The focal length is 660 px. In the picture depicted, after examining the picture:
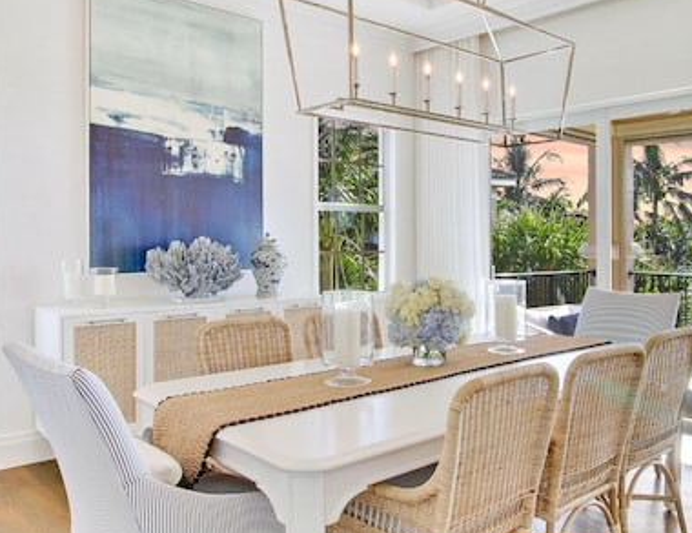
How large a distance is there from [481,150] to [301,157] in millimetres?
1477

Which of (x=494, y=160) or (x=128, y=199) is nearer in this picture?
(x=128, y=199)

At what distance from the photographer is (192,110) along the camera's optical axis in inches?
171

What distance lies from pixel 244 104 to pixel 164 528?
3462 mm

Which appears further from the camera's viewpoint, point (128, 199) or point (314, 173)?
point (314, 173)

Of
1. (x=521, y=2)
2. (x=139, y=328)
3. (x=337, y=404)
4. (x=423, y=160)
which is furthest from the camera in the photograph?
(x=423, y=160)

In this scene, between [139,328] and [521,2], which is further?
[521,2]

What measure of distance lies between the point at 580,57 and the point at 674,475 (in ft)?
9.70

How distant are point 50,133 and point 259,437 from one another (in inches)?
111

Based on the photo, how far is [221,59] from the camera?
4.47 metres

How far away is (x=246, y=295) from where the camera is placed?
4.55 m

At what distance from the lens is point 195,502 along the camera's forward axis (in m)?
1.67

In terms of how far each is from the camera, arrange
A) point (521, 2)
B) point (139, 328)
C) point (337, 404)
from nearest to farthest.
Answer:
point (337, 404) < point (139, 328) < point (521, 2)

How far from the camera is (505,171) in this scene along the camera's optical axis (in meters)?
5.31

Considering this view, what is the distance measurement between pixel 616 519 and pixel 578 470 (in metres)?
0.44

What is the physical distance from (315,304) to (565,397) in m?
2.60

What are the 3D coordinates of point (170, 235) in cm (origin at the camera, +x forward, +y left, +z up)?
(427, 111, 20)

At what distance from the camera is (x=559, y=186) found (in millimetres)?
4942

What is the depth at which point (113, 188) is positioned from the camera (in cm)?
404

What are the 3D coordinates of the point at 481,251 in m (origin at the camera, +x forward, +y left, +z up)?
(5.33, -1.10, 0.12)

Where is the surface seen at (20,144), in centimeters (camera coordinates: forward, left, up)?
(376, 181, 68)

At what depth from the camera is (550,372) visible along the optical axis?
174 centimetres

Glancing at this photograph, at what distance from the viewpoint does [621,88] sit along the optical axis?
14.3 ft
